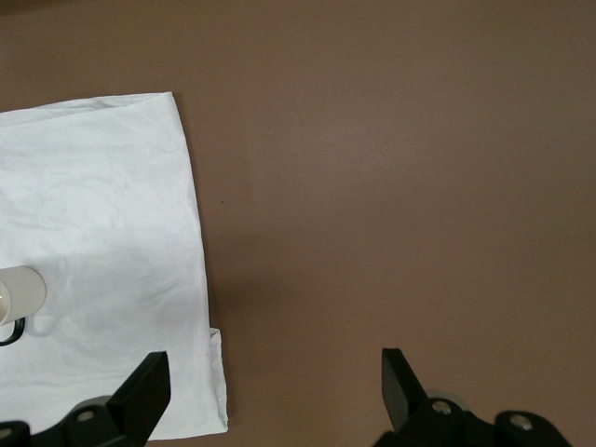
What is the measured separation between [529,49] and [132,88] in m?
0.664

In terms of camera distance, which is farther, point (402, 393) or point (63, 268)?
point (63, 268)

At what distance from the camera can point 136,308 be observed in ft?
2.061

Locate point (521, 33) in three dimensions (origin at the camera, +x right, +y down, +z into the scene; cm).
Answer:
(36.3, -31.4, 58.7)

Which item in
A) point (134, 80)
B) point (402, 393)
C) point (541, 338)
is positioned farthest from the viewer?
point (541, 338)

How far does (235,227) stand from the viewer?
627 millimetres

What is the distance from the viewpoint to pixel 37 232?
24.04 inches

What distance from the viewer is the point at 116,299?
62.6cm

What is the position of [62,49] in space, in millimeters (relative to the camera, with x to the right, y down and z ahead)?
(-396, -292, 595)

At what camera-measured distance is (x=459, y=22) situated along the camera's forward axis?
1.923 feet

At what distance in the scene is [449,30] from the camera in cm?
58.7

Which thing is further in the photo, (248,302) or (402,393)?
(248,302)

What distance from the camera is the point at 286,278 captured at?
0.636m

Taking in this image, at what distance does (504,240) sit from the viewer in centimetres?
62.5

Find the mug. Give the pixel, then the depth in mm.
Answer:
(19,291), 557 mm

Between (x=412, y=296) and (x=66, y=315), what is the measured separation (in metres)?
0.606

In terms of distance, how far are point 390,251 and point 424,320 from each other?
14.0 centimetres

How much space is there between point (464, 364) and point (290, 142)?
0.505m
